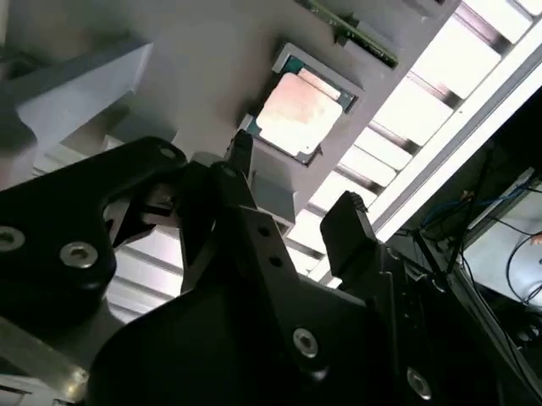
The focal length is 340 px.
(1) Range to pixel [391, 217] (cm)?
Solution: That's 33.6 centimetres.
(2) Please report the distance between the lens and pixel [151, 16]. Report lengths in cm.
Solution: 23.3 centimetres from the camera.
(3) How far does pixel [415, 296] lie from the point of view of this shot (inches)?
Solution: It's 3.8 inches away.
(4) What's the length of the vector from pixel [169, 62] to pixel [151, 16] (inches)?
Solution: Just about 1.2 inches.
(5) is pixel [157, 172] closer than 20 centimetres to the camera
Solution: Yes
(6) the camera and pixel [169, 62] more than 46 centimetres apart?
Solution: No
